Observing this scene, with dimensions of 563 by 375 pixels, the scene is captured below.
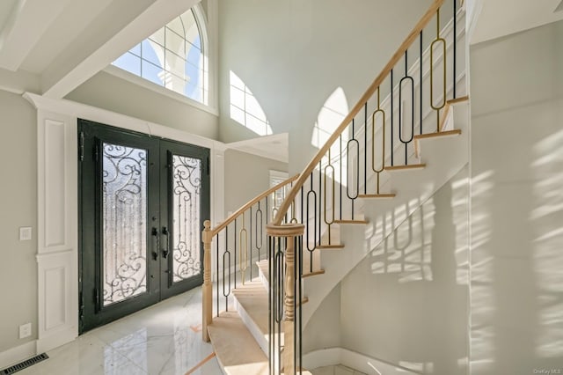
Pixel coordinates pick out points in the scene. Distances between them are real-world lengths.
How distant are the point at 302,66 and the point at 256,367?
3.43 metres

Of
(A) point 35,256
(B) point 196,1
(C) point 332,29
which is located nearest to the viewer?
(B) point 196,1

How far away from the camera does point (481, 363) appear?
1.43 metres

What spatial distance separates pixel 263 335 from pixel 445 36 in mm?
3217

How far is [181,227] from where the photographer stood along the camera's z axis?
3.69 meters

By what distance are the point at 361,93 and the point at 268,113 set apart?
4.43 feet

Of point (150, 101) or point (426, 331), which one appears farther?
point (150, 101)

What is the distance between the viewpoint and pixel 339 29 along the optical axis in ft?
10.3

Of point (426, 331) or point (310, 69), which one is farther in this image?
point (310, 69)

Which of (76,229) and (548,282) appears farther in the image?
(76,229)

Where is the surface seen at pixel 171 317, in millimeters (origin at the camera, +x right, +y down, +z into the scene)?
(-1334, 1568, 3018)

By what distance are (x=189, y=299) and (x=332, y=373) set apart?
2.12m

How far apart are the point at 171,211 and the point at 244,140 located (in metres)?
1.56

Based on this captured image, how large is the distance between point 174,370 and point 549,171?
2983 mm

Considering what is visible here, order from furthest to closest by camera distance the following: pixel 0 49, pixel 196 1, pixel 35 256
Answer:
pixel 35 256 → pixel 0 49 → pixel 196 1

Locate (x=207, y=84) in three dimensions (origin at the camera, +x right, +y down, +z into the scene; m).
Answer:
(-1.25, -1.73, 4.21)

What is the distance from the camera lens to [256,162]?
5.42 m

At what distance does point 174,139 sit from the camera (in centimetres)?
358

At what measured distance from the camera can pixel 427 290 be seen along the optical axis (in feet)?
7.16

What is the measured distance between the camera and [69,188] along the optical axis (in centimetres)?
254

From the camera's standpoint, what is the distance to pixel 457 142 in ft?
5.46

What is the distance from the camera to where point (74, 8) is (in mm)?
1657

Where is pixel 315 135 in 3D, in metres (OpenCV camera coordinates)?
(0.46, -0.71, 3.39)
